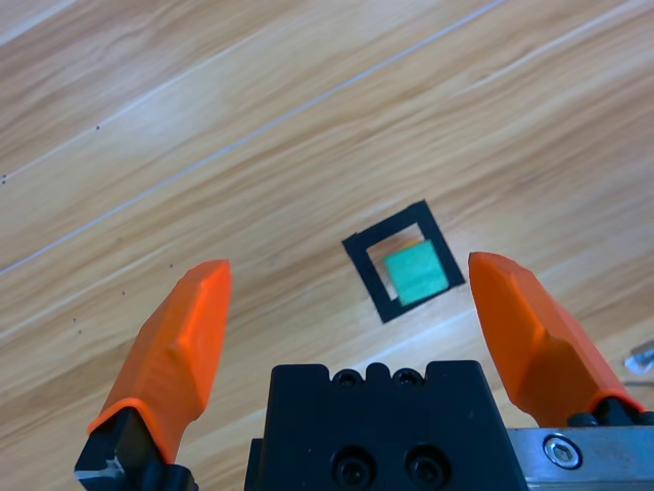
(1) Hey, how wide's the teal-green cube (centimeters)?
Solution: 5 cm
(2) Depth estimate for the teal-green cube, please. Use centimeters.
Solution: 40 cm
